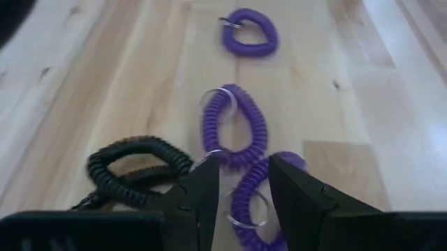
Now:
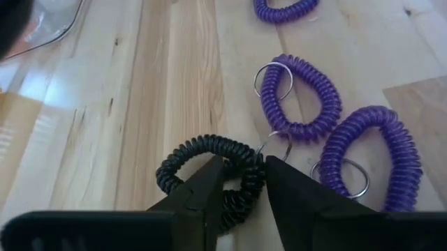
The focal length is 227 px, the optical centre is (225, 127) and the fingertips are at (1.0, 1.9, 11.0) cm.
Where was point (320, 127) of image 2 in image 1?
[244, 158]
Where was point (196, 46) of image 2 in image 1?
[158, 47]
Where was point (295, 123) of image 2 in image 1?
[225, 149]
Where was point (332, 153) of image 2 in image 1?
[248, 183]
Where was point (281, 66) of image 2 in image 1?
[228, 94]
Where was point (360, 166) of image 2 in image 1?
[267, 200]
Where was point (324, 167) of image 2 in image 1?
[237, 195]
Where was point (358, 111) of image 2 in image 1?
[279, 153]
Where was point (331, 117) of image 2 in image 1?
[256, 152]
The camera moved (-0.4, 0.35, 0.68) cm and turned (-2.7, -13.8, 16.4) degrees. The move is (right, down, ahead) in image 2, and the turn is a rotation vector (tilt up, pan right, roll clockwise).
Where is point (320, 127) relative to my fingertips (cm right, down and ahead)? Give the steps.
Same point in image 1: (244, 158)
Lens distortion: small
Corrected for the turn = (244, 158) rotated by (2.7, 13.8, -16.4) degrees = (307, 134)
Parallax in x = 307 − 320 = -13 px
Pixels from centre = 307 − 225 = 82 px
Depth = (focal length × move right − pixels from centre × move ahead) / parallax = (227 × (-0.4) − 82 × 0.68) / (-13) = (-90.8 − 55.76) / (-13) = -146.56 / (-13) = 11.3 cm
Right of the camera = (x − centre x) × depth / focal length = (320 − 225) × 11.3 / 227 = 4.7 cm
Down from the camera = (y − centre y) × depth / focal length = (127 − 127) × 11.3 / 227 = 0.0 cm
Offset = (right, down, depth) − fingertips = (4.7, 0.0, 11.3) − (1.0, 1.9, 11.0) = (3.7, -1.9, 0.3) cm
Would closing now pinch that exact spot? maybe
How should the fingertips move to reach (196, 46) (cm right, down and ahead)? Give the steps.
Same point in image 1: (158, 47)
Lens distortion: small
Corrected for the turn = (158, 47) rotated by (2.7, 13.8, -16.4) degrees = (193, 53)
Parallax in y = 53 − 46 = 7 px, too small to triangulate
Depth by eye ≈ 18.1 cm
Right of the camera = (x − centre x) × depth / focal length = (196 − 225) × 18.1 / 227 = -2.3 cm
Down from the camera = (y − centre y) × depth / focal length = (46 − 127) × 18.1 / 227 = -6.5 cm
Offset = (right, down, depth) − fingertips = (-2.3, -6.5, 18.1) − (1.0, 1.9, 11.0) = (-3.3, -8.4, 7.1) cm
Would closing now pinch that exact spot? no
